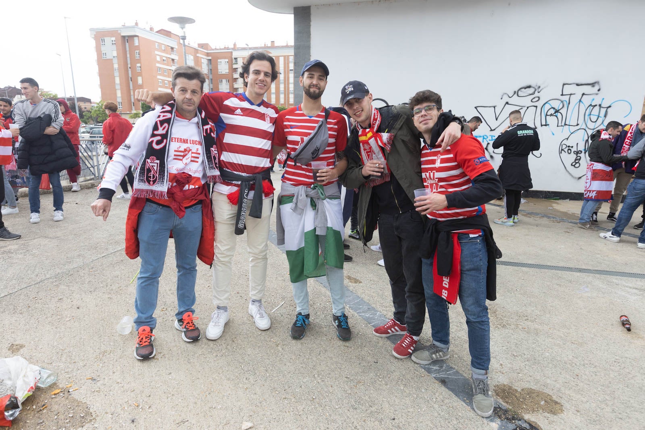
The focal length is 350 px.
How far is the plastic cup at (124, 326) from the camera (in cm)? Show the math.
Edges: (124, 316), (124, 334)
Real size ≈ 14.5 cm
Size in pixels = 334 − 316 = 18 px
Distance from the camera = focal length × real size ÷ size in pixels = 350 × 14.5 ÷ 18 = 281.9 cm
